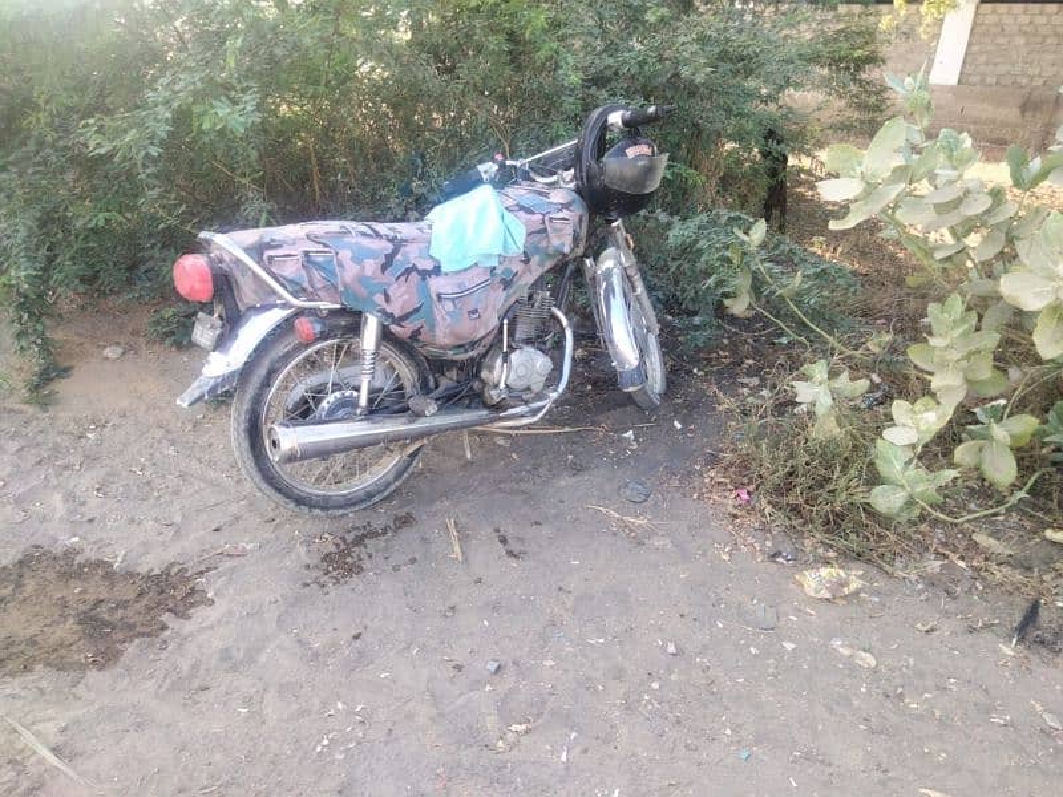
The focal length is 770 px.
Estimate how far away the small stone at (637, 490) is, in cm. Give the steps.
Edges: (620, 492), (651, 492)
Actual span: about 12.7 cm
Span in the image = 651 - 620 = 31 px
Distance from the camera = focal length * actual span / span in the image = 770 * 12.7 / 31 = 315.5 cm
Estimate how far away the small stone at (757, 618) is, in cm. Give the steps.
Edges: (740, 614), (778, 614)
Actual span: about 12.8 cm
Span in the image = 778 - 740 = 38 px
Distance from the camera = focal length * actual span / span in the image = 770 * 12.8 / 38 = 259.4 cm
